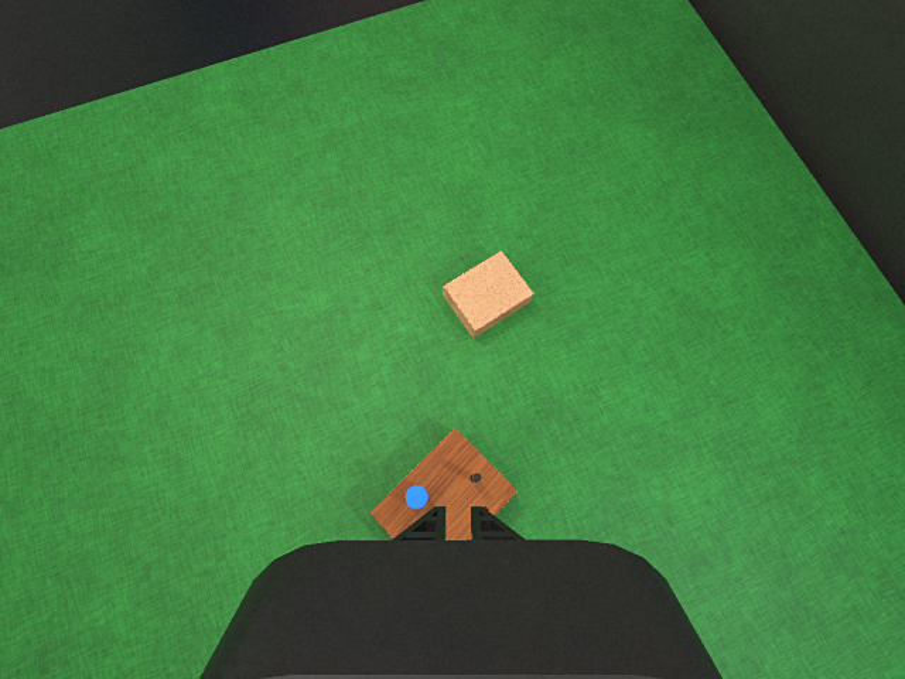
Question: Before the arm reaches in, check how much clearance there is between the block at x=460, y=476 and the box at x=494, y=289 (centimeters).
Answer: 8.8

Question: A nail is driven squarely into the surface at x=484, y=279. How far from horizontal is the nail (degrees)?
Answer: 90

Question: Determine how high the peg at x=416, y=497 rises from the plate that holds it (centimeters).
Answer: 2.8

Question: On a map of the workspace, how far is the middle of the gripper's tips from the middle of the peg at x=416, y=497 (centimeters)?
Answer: 2.0

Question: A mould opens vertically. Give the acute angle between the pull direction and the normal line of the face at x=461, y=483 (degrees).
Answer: 0

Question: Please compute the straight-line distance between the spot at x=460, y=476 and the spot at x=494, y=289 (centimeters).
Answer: 16.9

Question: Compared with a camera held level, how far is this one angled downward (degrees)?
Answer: 74

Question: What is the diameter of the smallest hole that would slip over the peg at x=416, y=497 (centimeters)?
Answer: 1.7

